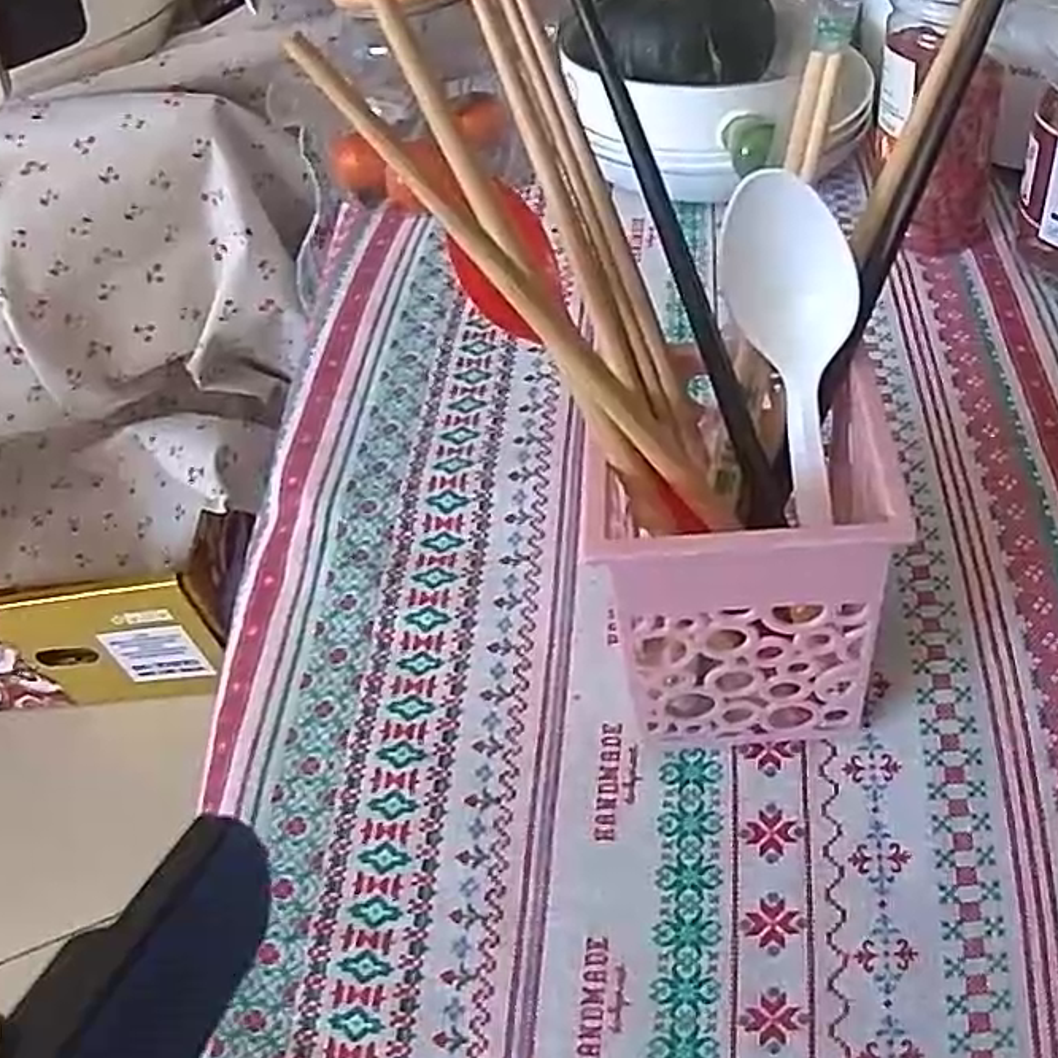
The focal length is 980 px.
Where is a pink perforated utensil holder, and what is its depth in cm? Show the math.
Location: (747, 636)
Edge pixels: (613, 624), (914, 522)
Size in pixels = sqrt((914 - 613)^2 + (624 - 522)^2) = 318 px
True size ≈ 7.9 cm
Depth = focal length * true size / size in pixels = 980 * 7.9 / 318 = 24.3 cm
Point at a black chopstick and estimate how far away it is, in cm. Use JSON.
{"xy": [764, 486], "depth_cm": 26.2}
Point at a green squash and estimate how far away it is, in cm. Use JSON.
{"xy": [685, 19], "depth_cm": 43.3}
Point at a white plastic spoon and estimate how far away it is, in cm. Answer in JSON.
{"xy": [782, 250], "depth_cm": 23.6}
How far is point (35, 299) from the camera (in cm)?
50.0
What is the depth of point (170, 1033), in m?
0.078
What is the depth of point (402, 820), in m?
0.285
